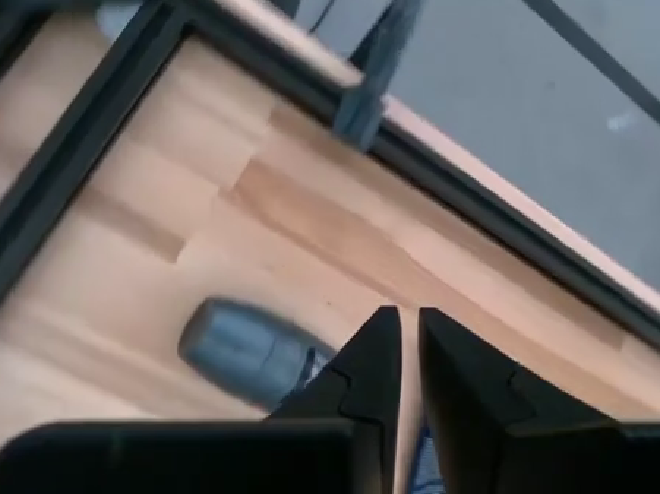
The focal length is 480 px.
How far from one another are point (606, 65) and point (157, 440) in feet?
5.620

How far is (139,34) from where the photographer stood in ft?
0.775

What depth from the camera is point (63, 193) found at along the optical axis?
22.3cm

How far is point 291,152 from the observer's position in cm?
26.8

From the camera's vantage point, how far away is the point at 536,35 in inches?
52.18

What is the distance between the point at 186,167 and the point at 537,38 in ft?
4.558

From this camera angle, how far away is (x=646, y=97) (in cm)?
143.3

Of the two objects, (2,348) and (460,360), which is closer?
(460,360)

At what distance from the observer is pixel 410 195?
0.286 m

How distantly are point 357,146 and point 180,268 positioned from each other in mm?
112

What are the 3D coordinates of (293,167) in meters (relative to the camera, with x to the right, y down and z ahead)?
(-0.020, -0.045, 0.268)

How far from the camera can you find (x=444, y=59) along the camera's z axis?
124.0cm

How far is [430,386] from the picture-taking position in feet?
0.303

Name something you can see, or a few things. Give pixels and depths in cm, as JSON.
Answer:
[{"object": "grey oval stick", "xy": [248, 352], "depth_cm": 21.8}, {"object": "dark frame rail", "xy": [30, 202], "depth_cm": 21.8}]

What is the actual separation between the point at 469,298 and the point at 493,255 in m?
0.034

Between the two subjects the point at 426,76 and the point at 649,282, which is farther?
the point at 649,282

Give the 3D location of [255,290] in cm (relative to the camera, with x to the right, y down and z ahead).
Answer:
(-4.0, 2.3, 26.0)

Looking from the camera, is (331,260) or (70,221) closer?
(70,221)
